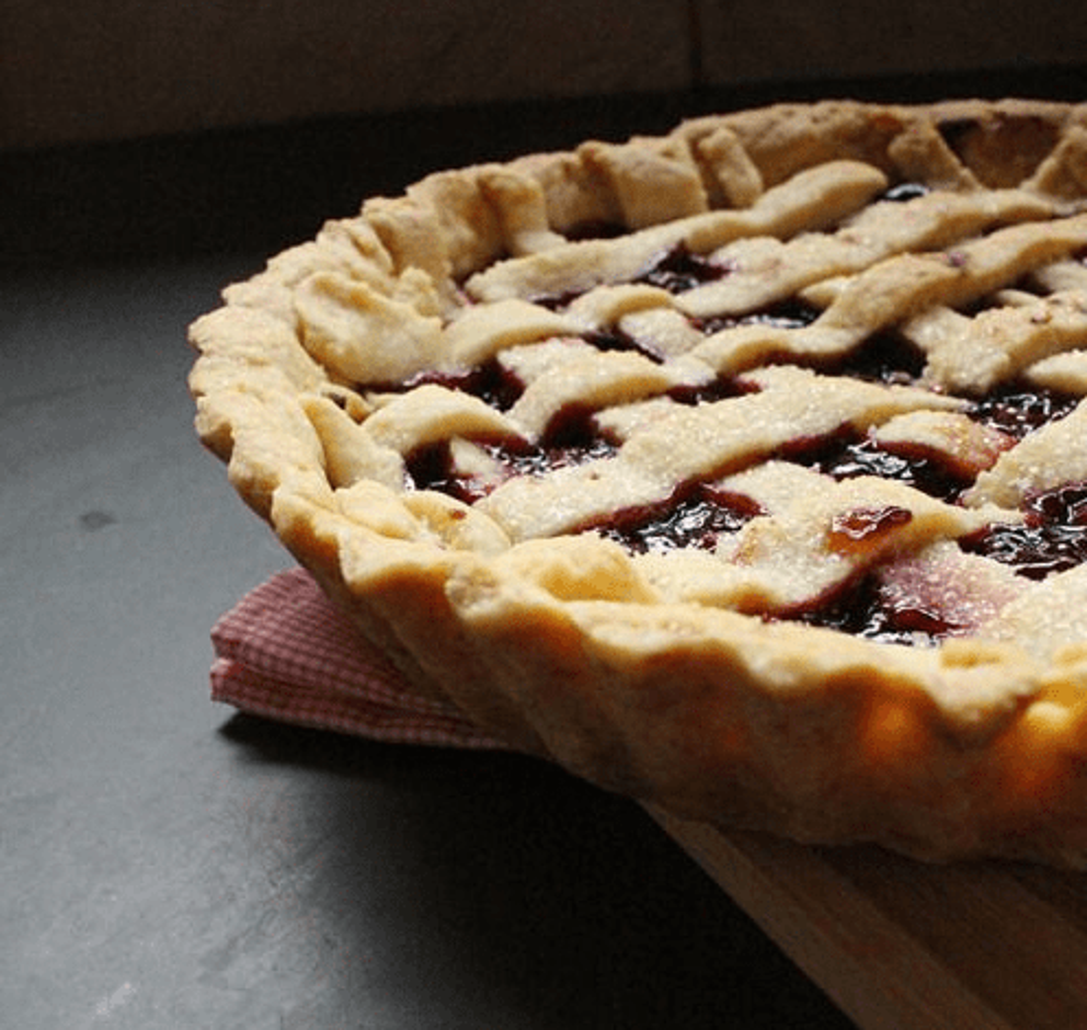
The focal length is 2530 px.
What's the distance from my viewpoint to the checkered napkin seen at (323, 671)?
(a) 60.2 cm
(b) 99.3 cm
(a)

